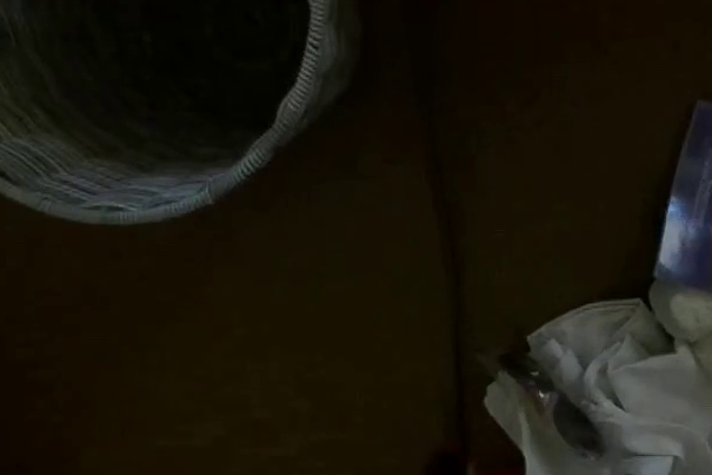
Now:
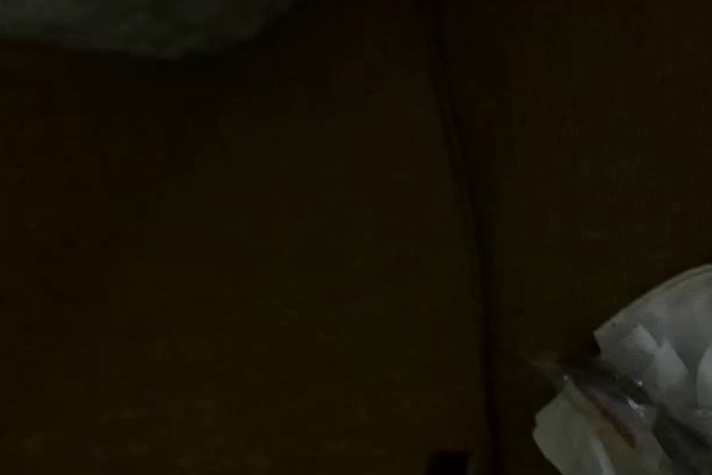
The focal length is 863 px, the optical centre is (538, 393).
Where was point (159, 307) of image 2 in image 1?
[240, 300]
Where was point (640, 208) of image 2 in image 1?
[561, 259]
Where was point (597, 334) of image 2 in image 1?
[528, 338]
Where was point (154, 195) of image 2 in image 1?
[239, 228]
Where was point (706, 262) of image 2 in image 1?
[602, 298]
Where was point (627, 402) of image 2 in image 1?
[538, 392]
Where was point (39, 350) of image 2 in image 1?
[160, 322]
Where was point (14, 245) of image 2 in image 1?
[145, 253]
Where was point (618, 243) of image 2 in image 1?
[545, 281]
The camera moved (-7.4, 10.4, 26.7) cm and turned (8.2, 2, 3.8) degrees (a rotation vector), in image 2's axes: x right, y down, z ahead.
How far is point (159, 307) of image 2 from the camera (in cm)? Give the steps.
In image 1: (240, 300)
Lens distortion: small
Corrected for the turn = (240, 300) rotated by (-8.2, -2, -3.8) degrees = (205, 445)
Disparity in y = 445 - 307 = 138 px
Pixels from centre = 445 - 393 = 52 px
Depth = (focal length * move down - pixels from centre * move ahead) / disparity = (863 * 10.4 - 52 * 26.7) / 138 = (8975.2 - 1388.4) / 138 = 7586.8 / 138 = 55.0 cm
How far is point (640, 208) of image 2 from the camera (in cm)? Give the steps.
In image 1: (561, 259)
Lens distortion: small
Corrected for the turn = (561, 259) rotated by (-8.2, -2, -3.8) degrees = (526, 383)
Disparity in y = 383 - 208 = 175 px
Pixels from centre = 383 - 393 = -10 px
Depth = (focal length * move down - pixels from centre * move ahead) / disparity = (863 * 10.4 - (-10) * 26.7) / 175 = (8975.2 - (-267)) / 175 = 9242.2 / 175 = 52.8 cm
